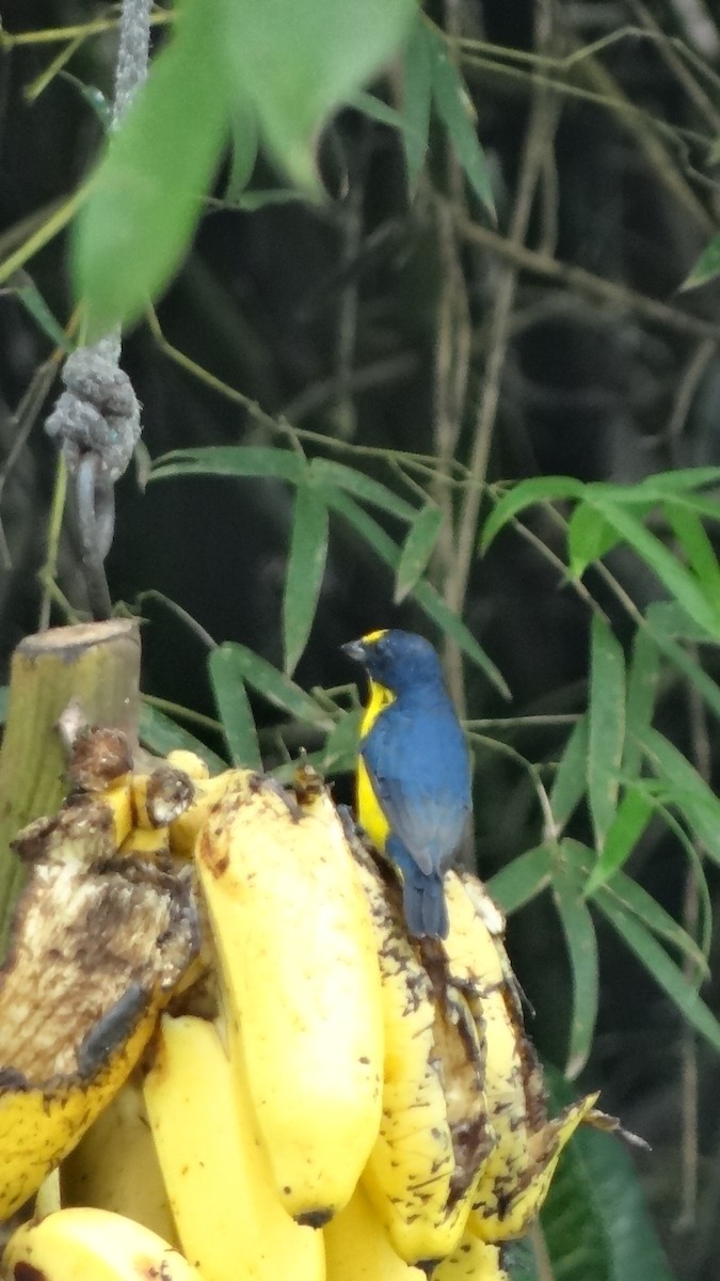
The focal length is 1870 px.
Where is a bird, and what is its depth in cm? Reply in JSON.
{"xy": [413, 770], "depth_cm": 67.5}
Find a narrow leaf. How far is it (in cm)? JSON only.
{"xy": [606, 725], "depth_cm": 72.3}
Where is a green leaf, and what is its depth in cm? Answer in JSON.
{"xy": [578, 953], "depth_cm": 73.8}
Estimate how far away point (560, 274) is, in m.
0.880
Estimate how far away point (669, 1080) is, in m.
0.951
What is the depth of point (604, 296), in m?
0.890
